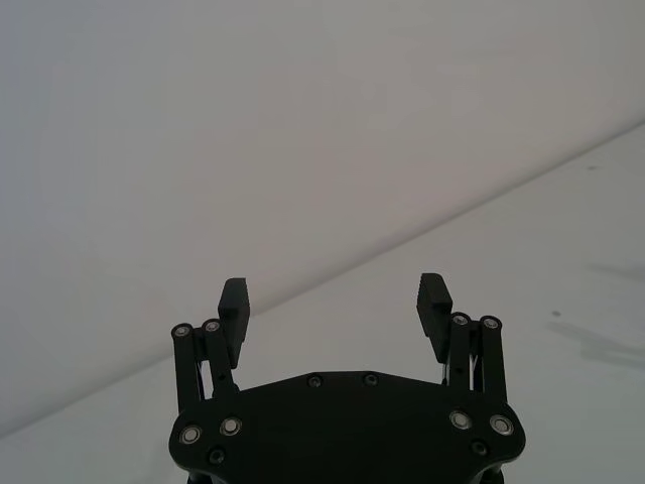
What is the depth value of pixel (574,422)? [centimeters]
22.4 cm from the camera.
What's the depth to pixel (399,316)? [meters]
It's about 0.316 m away.
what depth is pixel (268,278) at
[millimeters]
Around 405 mm.
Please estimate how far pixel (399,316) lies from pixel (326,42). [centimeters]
Roughly 23.7 cm.
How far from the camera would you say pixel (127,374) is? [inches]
About 14.6 in from the camera.
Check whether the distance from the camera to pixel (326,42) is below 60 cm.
Yes
